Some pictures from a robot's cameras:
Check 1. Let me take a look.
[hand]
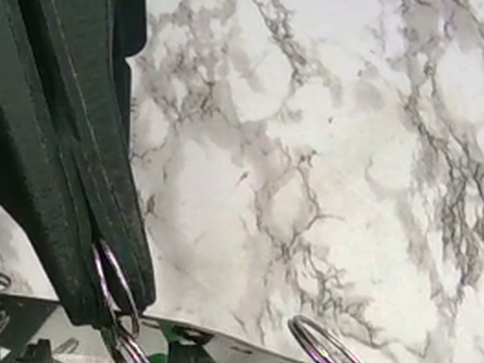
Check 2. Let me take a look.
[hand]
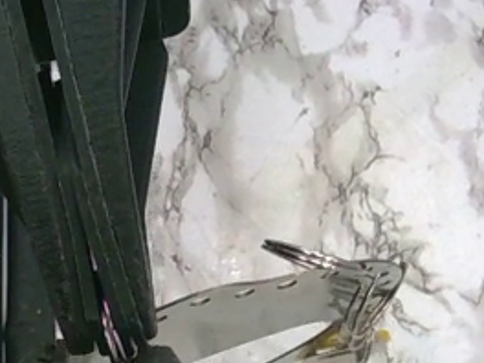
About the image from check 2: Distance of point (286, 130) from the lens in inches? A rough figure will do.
Approx. 19 in.

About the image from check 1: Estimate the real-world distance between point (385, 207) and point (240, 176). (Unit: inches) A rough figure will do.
Approx. 4 in.

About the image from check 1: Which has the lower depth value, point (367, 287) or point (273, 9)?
Point (367, 287).

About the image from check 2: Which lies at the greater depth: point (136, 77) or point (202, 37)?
Point (202, 37).

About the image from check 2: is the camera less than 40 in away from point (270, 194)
Yes.

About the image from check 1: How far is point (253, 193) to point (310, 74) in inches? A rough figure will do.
Approx. 5 in.

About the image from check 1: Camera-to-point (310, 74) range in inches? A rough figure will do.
Approx. 22 in.

